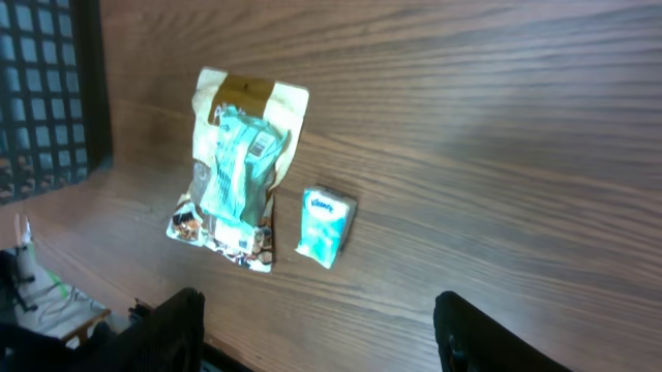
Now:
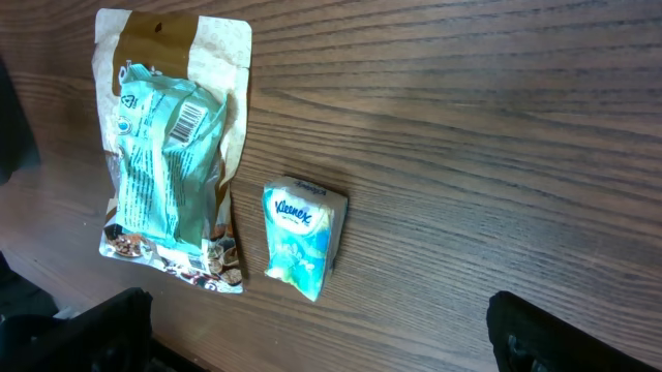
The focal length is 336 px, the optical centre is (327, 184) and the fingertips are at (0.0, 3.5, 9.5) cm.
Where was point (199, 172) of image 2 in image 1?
[260, 177]
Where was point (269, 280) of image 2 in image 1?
[290, 263]
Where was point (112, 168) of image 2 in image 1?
[197, 171]
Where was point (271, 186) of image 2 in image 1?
[309, 189]
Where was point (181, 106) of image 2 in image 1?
[258, 135]
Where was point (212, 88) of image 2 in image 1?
[278, 126]
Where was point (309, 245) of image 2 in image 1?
[331, 228]
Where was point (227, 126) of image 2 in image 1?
[282, 151]
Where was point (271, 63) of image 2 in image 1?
[318, 115]
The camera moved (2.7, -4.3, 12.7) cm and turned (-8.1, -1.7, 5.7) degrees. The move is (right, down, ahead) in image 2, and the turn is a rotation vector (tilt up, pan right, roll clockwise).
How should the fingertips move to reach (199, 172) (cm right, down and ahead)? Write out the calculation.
Same point in image 1: (260, 177)
Lens distortion: small
With the camera's turn undone = (260, 177) rotated by (8.1, 1.7, -5.7) degrees = (267, 136)
Parallax in x = 267 - 199 = 68 px
Pixels from centre = 267 - 327 = -60 px
Depth = (focal length * move right - pixels from centre * move ahead) / parallax = (336 * 2.7 - (-60) * 12.7) / 68 = (907.2 - (-762)) / 68 = 1669.2 / 68 = 24.5 cm
Right of the camera = (x - centre x) * depth / focal length = (199 - 327) * 24.5 / 336 = -9.3 cm
Down from the camera = (y - centre y) * depth / focal length = (172 - 184) * 24.5 / 336 = -0.9 cm
From the fingertips = (right, down, depth) - fingertips = (-9.3, -0.9, 24.5) - (0.0, 3.5, 9.5) = (-9.3, -4.4, 15.0) cm
Is that point where the fingertips would close? no
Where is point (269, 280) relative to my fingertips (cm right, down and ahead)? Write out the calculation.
Same point in image 1: (290, 263)
Lens distortion: small
With the camera's turn undone = (290, 263) rotated by (8.1, 1.7, -5.7) degrees = (306, 217)
Parallax in y = 217 - 280 = -63 px
Pixels from centre = 217 - 184 = 33 px
Depth = (focal length * move down - pixels from centre * move ahead) / parallax = (336 * (-4.3) - 33 * 12.7) / (-63) = (-1444.8 - 419.1) / (-63) = -1863.9 / (-63) = 29.6 cm
Right of the camera = (x - centre x) * depth / focal length = (269 - 327) * 29.6 / 336 = -5.1 cm
Down from the camera = (y - centre y) * depth / focal length = (280 - 184) * 29.6 / 336 = 8.5 cm
From the fingertips = (right, down, depth) - fingertips = (-5.1, 8.5, 29.6) - (0.0, 3.5, 9.5) = (-5.1, 5.0, 20.1) cm
Is that point where the fingertips would close? no
